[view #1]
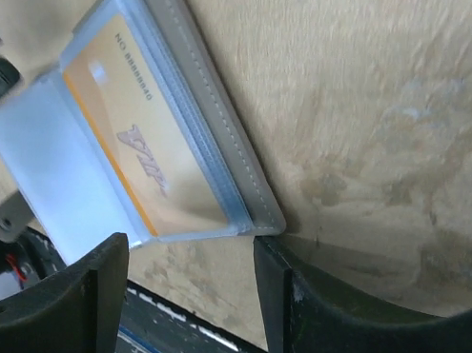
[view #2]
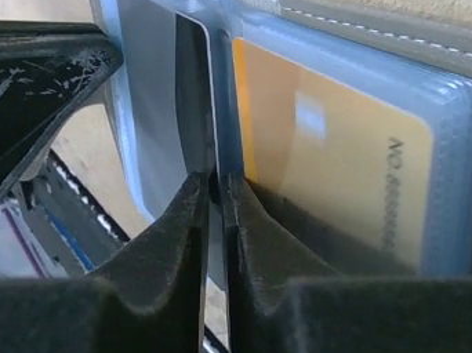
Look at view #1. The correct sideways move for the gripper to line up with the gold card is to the left.
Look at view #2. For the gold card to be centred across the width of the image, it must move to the left.
